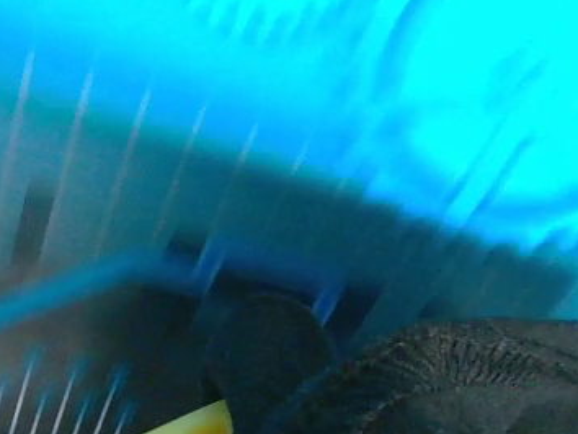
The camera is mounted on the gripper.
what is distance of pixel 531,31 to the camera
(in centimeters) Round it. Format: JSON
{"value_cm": 41}

